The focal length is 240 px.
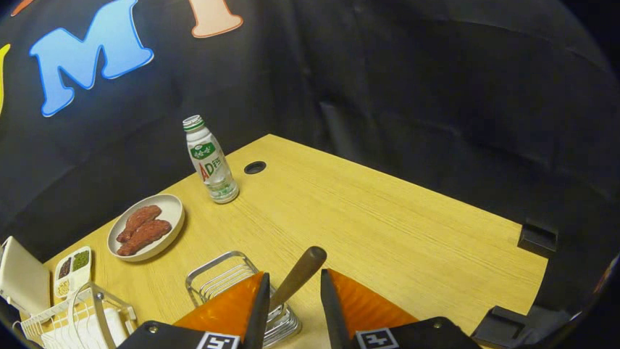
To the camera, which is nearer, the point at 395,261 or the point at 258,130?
the point at 395,261

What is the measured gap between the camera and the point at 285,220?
14.57 inches

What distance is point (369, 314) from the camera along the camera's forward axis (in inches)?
3.37

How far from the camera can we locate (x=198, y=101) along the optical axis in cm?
59.5

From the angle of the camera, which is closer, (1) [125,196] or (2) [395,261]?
(2) [395,261]

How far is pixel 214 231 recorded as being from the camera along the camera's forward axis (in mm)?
380

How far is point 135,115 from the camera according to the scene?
1.593ft

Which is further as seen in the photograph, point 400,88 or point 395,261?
point 400,88

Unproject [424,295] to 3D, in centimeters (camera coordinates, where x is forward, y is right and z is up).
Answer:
(20.2, 12.5, -14.6)

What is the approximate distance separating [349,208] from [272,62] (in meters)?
0.623

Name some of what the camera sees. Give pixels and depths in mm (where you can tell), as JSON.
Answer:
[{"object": "brown-handled spoon", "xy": [301, 273]}, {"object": "small divided tray", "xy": [72, 271]}, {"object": "white dish rack", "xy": [72, 331]}, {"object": "upright drink bottle", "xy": [211, 160], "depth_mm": 390}, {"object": "small wire basket", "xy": [225, 280]}, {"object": "wooden table", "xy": [403, 229], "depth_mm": 297}]

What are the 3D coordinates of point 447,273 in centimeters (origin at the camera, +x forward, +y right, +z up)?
(21.6, 16.0, -12.6)

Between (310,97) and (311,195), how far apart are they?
1.821 feet

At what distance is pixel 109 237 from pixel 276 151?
48.5 cm

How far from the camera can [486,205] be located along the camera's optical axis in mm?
517

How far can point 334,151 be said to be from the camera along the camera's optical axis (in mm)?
901

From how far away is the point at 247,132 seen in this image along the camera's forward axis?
2.404 feet

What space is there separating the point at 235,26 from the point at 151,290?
0.799m
